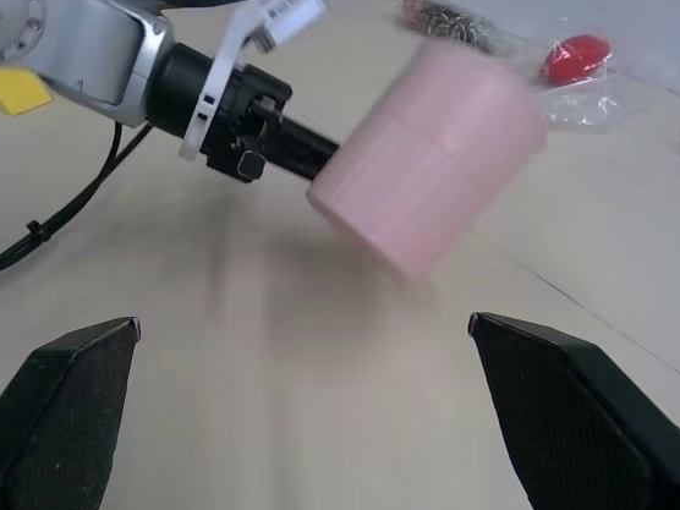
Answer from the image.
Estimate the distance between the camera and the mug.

approx. 20.8 cm

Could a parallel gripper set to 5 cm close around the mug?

no

